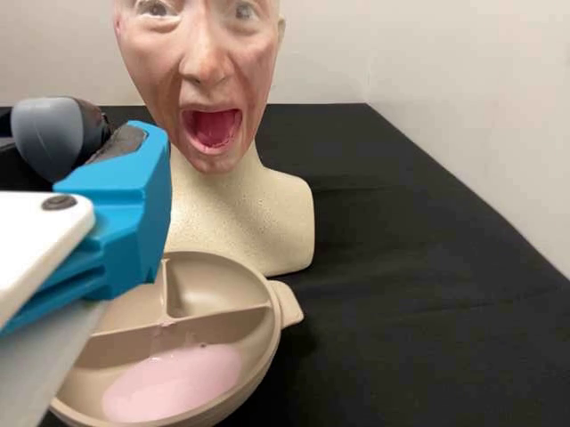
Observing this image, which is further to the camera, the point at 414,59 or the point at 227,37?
the point at 414,59

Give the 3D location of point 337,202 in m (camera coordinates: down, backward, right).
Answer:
(-0.008, -0.532, 0.065)

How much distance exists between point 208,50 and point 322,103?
30.03 inches

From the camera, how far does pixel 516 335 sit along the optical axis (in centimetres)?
33.7

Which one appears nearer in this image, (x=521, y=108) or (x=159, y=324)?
(x=159, y=324)

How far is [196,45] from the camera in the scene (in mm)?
244

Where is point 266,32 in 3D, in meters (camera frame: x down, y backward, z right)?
(-0.120, -0.263, -0.016)

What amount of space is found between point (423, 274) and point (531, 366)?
0.122m

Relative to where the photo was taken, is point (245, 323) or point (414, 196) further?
point (414, 196)

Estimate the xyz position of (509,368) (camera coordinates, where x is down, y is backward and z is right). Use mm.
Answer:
(128, -308, 174)

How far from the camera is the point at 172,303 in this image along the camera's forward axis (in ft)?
1.119

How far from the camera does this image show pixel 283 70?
95.2 centimetres

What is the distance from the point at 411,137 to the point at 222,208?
1.587 feet

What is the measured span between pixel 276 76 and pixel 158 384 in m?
0.817

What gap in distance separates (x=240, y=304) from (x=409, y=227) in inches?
9.77

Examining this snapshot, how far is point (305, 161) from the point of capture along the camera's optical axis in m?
0.657

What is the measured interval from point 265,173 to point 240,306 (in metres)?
0.151

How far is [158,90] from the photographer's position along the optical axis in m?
0.268

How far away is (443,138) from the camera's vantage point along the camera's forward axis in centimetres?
63.3

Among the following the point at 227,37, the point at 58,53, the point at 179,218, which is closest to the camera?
the point at 227,37

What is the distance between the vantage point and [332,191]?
561 mm

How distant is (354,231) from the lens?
47.0cm

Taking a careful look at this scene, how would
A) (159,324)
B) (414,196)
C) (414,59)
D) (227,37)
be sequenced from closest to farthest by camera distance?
(227,37), (159,324), (414,196), (414,59)
